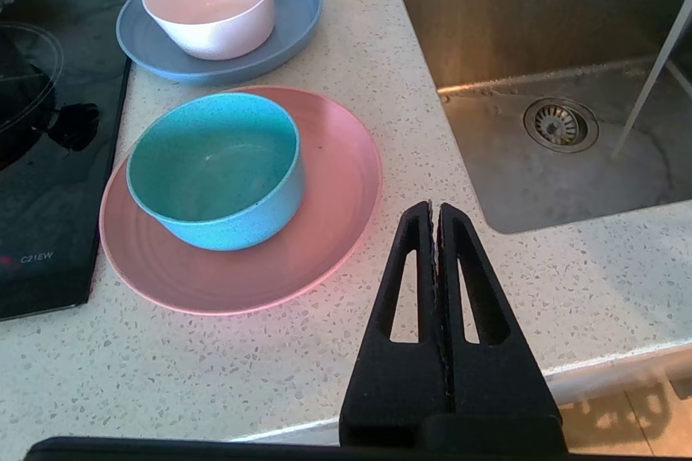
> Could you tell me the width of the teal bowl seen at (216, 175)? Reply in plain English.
roughly 4.5 in
